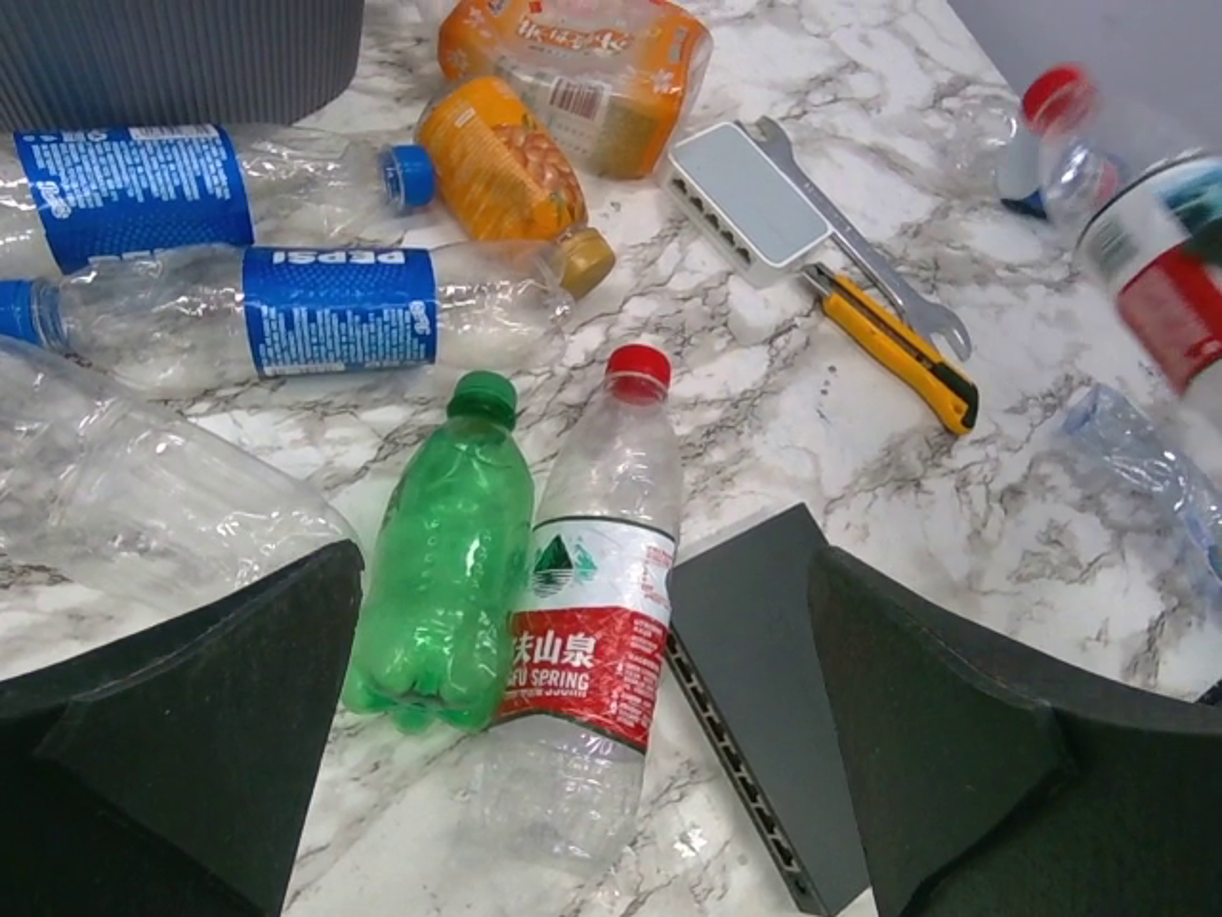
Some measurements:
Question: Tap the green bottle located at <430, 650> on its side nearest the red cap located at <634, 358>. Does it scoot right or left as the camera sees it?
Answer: left

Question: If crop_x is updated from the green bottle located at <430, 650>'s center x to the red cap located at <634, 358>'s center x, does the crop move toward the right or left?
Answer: right

